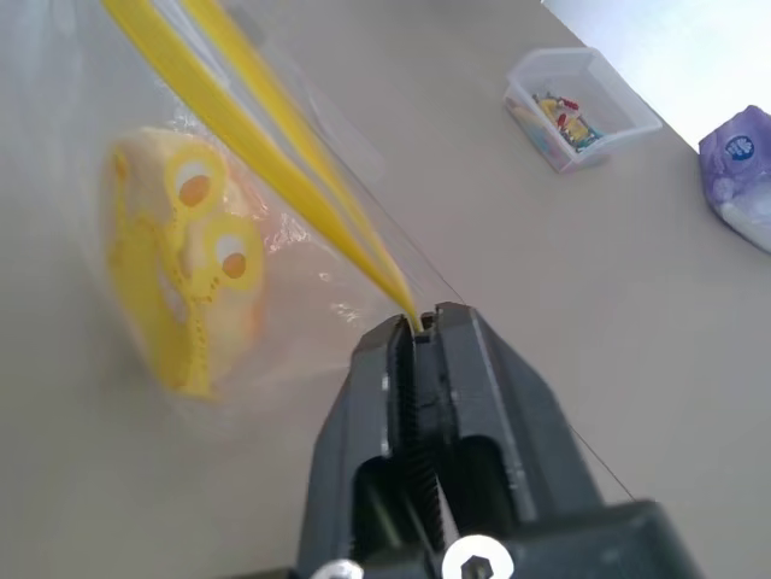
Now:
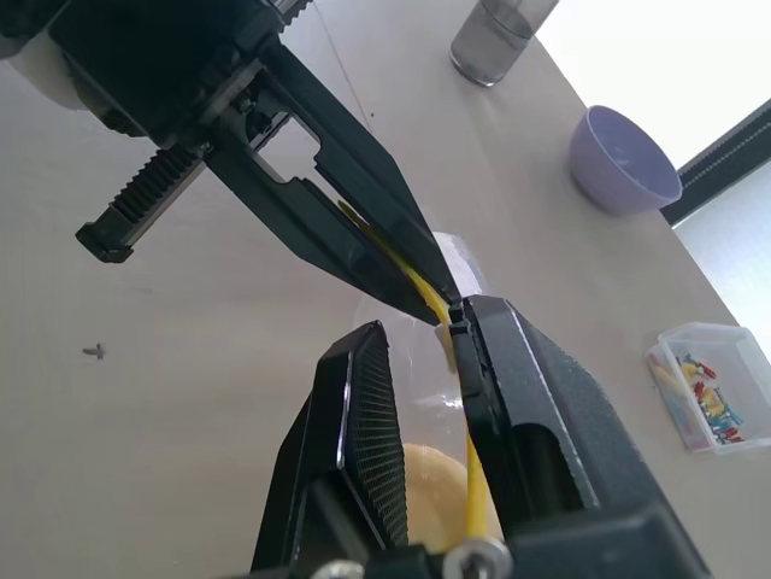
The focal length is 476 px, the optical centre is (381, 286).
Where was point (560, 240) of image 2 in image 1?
[399, 16]
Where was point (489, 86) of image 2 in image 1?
out of view
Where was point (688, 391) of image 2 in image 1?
[548, 122]
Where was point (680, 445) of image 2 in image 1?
[547, 171]
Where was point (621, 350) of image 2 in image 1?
[478, 103]
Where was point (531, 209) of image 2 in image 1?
out of view
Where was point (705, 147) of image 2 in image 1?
out of view
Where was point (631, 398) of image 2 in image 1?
[494, 142]
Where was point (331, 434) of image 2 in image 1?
on the gripper
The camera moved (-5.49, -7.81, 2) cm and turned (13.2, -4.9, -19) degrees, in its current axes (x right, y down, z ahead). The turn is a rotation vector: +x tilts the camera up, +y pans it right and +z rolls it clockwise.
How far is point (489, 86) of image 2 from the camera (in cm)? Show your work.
In image 1: out of view, so can't triangulate
Estimated depth ≈ 56.7 cm
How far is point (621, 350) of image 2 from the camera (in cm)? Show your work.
In image 1: (478, 103)
Lens distortion: small
With the camera's turn undone = (478, 103) rotated by (-13.2, 4.9, 19) degrees = (550, 262)
Disparity in y = 262 - 350 = -88 px
Pixels from centre = 262 - 286 = -24 px
Depth = (focal length · move down - pixels from centre · move ahead) / disparity = (476 · (-7.81) - (-24) · 2) / (-88) = (-3717.56 - (-48)) / (-88) = -3669.56 / (-88) = 41.7 cm
